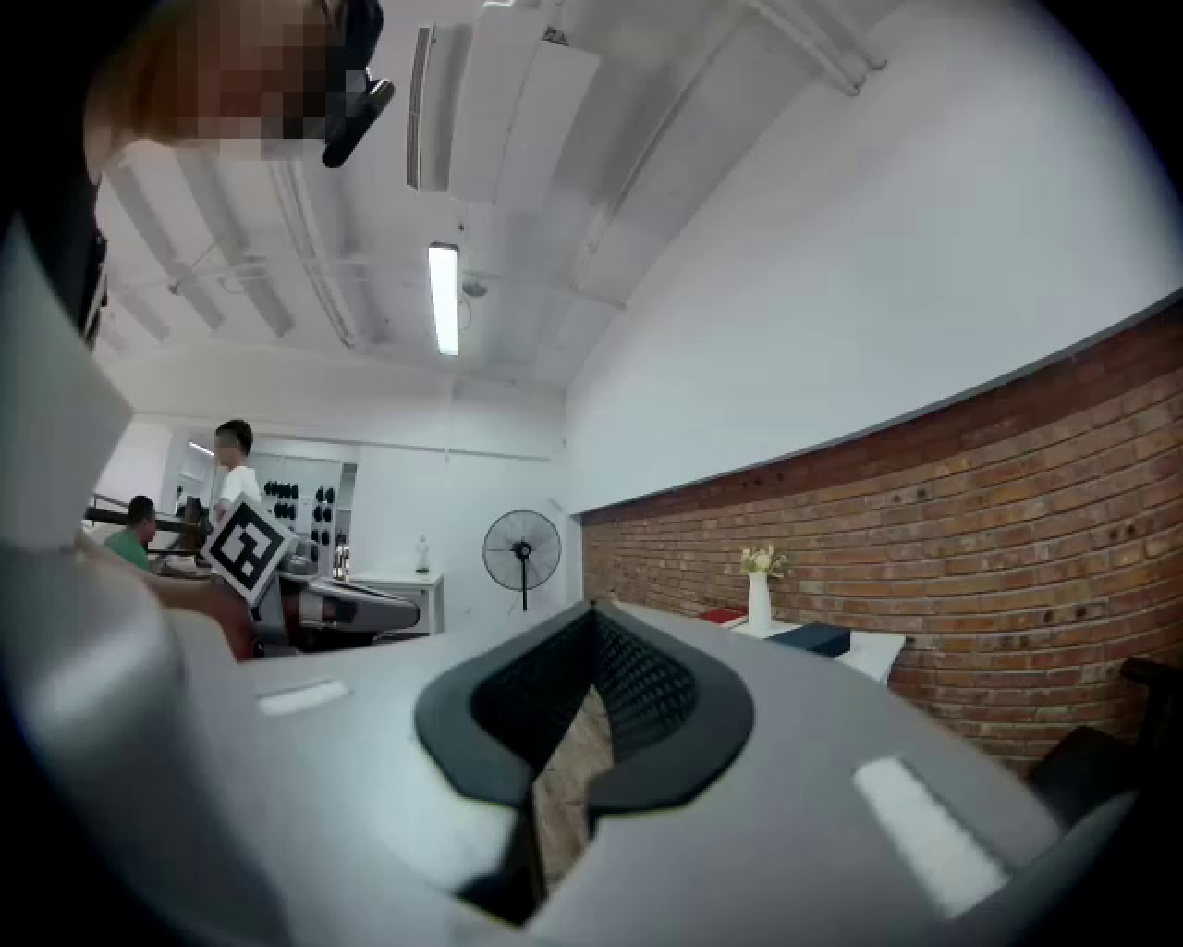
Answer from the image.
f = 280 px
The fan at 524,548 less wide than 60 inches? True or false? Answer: True.
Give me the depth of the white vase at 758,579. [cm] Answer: 98.7
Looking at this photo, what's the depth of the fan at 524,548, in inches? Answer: 105.0
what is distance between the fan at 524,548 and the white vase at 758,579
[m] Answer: 2.208
